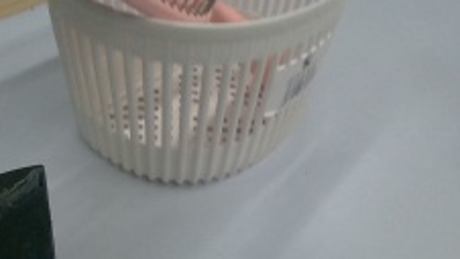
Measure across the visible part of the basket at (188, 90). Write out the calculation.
Real size ≈ 13.1 cm
Edges: (67, 76), (340, 7)
Size in pixels = √((340 − 67)² + (76 − 7)²) = 282 px
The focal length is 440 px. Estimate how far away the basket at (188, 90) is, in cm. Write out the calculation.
Depth = focal length × real size ÷ size in pixels = 440 × 13.1 ÷ 282 = 20.4 cm
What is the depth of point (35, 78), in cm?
28.6
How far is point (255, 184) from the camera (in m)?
0.249
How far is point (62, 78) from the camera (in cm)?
29.0
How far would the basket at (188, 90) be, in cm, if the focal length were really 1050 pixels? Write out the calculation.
Depth = focal length × real size ÷ size in pixels = 1050 × 13.1 ÷ 282 = 48.8 cm
